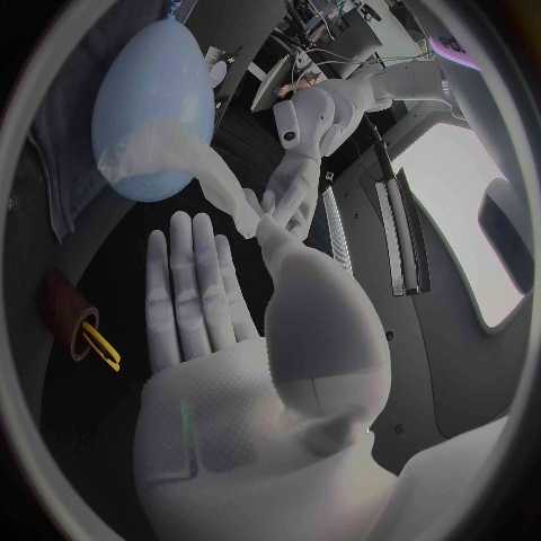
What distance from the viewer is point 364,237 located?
1823 millimetres

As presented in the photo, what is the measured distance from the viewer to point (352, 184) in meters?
2.347

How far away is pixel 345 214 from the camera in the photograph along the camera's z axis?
2287 millimetres

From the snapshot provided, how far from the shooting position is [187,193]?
2.581 feet

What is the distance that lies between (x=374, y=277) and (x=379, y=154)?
1.399m

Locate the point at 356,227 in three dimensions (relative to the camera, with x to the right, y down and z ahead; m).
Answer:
(1.346, -0.513, 2.004)

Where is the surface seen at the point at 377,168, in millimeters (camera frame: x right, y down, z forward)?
(1835, -1353, 1919)

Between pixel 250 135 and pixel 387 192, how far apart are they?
180.4 cm

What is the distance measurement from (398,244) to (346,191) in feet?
8.238

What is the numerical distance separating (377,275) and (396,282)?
1.411 metres

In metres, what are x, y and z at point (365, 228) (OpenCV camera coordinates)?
(1.400, -0.473, 1.851)

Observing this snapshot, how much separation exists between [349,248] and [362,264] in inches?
12.91

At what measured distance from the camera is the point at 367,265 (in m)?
1.653

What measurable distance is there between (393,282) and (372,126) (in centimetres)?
53.7

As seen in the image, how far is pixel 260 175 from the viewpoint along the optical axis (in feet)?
4.745

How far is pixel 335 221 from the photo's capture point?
240.9 cm

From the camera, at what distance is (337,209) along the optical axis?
2.505m

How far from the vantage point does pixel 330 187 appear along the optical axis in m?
2.884
